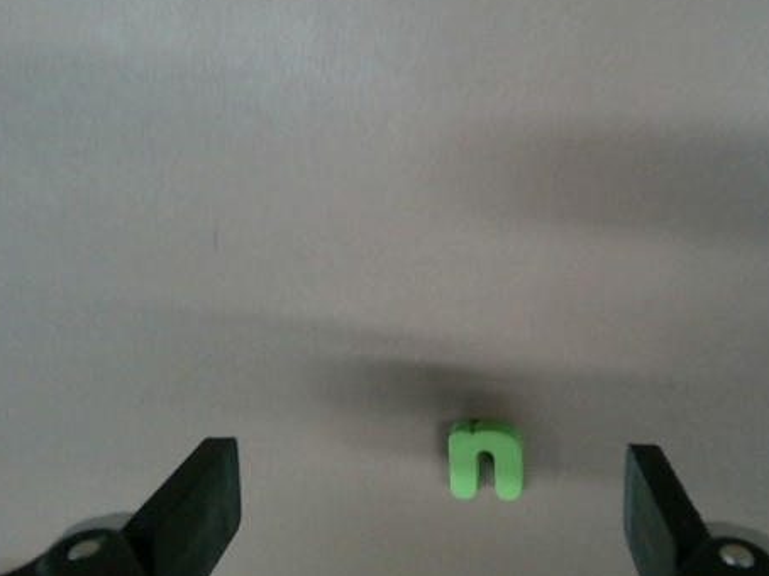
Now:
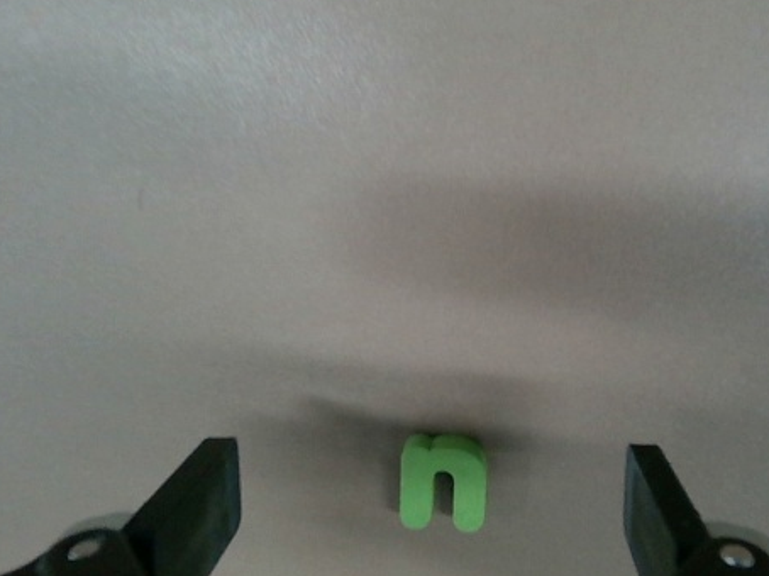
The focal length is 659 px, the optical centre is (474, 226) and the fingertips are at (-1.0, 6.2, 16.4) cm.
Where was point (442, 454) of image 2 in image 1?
[483, 436]
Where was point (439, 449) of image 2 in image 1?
[480, 432]
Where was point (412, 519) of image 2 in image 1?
[460, 490]
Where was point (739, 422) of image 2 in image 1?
[743, 398]
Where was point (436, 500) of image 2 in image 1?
[480, 474]
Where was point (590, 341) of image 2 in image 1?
[609, 320]
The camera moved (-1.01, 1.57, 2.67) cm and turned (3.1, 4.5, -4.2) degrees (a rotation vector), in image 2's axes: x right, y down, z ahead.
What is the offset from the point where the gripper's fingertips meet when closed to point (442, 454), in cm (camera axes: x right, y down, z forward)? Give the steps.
Match in image 1: (483, 436)
Lens distortion: small
Corrected for the turn = (483, 436) rotated by (-3.1, -4.5, 4.2) degrees = (414, 475)
Parallax in x = 414 - 442 = -28 px
Pixels from centre = 414 - 474 = -60 px
Depth = (focal length * move right - pixels from centre * move ahead) / parallax = (659 * (-1.01) - (-60) * 2.67) / (-28) = (-665.59 - (-160.2)) / (-28) = -505.39 / (-28) = 18.0 cm
Right of the camera = (x - centre x) * depth / focal length = (442 - 474) * 18.0 / 659 = -0.9 cm
Down from the camera = (y - centre y) * depth / focal length = (454 - 226) * 18.0 / 659 = 6.2 cm
Offset = (right, down, depth) - fingertips = (-0.9, 6.2, 18.0) - (-1.0, 6.2, 16.4) = (0.1, 0.0, 1.6) cm
Would closing now pinch that exact spot? no
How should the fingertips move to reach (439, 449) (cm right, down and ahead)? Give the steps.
Match in image 1: (480, 432)
Lens distortion: small
Corrected for the turn = (480, 432) rotated by (-3.1, -4.5, 4.2) degrees = (411, 471)
Parallax in x = 411 - 439 = -28 px
Pixels from centre = 411 - 474 = -63 px
Depth = (focal length * move right - pixels from centre * move ahead) / parallax = (659 * (-1.01) - (-63) * 2.67) / (-28) = (-665.59 - (-168.21)) / (-28) = -497.38 / (-28) = 17.8 cm
Right of the camera = (x - centre x) * depth / focal length = (439 - 474) * 17.8 / 659 = -0.9 cm
Down from the camera = (y - centre y) * depth / focal length = (449 - 226) * 17.8 / 659 = 6.0 cm
Offset = (right, down, depth) - fingertips = (-0.9, 6.0, 17.8) - (-1.0, 6.2, 16.4) = (0.1, -0.2, 1.4) cm
Would closing now pinch that exact spot? maybe
